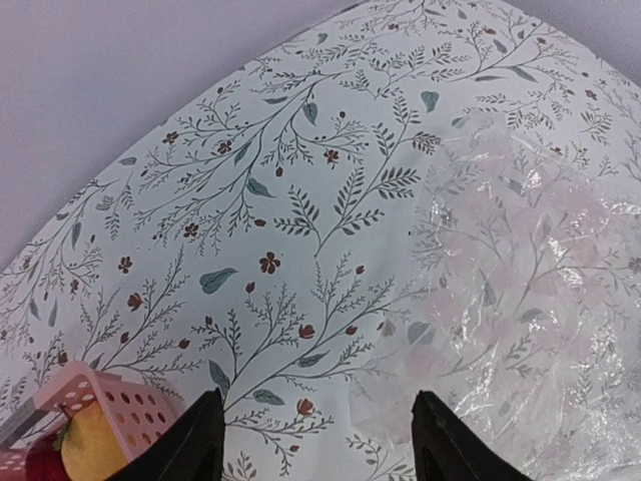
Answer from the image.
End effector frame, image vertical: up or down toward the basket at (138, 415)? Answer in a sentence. The answer is down.
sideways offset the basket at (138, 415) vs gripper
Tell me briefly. Best guess: 4.4 in left.
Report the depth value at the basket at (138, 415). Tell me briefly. Around 6.8 in.
